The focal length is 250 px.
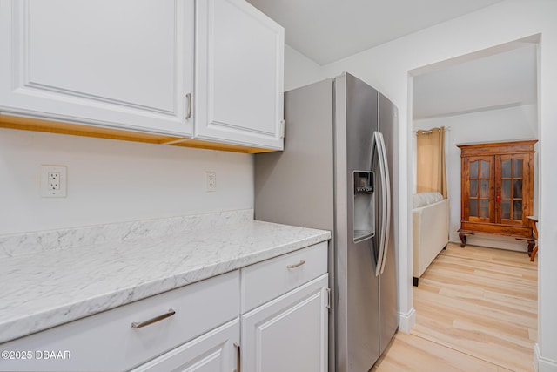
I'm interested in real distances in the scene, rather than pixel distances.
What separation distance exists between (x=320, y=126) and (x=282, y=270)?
812 millimetres

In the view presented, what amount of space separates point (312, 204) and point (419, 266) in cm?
217

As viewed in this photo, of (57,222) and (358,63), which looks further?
(358,63)

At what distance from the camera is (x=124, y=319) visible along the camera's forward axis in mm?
658

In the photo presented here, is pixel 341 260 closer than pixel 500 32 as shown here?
Yes

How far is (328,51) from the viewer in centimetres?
233

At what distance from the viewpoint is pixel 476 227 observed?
4.43m

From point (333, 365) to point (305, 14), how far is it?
7.34 ft

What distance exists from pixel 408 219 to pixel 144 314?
201cm

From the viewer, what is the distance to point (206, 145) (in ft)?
4.73

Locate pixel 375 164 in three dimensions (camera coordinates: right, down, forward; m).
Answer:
(0.62, -0.14, 1.62)

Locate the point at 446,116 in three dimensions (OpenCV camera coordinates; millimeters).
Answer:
(3349, -1392, 5078)

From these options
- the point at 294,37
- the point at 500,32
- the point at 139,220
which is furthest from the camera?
the point at 294,37

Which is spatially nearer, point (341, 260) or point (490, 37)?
point (341, 260)

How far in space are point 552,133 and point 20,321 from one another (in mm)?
2424

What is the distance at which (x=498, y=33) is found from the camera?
66.1 inches

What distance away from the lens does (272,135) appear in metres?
1.51

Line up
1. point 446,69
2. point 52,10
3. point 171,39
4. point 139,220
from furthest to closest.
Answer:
point 446,69, point 139,220, point 171,39, point 52,10

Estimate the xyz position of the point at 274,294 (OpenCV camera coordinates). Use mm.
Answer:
(-17, 460, 1073)

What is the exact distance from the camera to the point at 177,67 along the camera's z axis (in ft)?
3.51

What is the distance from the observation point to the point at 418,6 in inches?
67.8

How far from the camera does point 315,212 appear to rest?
4.83 feet

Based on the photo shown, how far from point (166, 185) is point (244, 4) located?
3.38 feet
